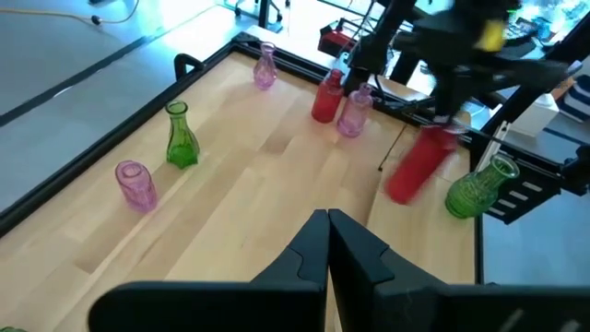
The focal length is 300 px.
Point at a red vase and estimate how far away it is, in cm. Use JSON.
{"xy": [330, 91], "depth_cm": 69.2}
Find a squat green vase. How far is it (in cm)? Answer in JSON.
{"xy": [472, 195], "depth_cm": 53.6}
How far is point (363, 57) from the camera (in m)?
0.715
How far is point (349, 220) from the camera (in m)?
0.093
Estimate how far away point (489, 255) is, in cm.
161.2
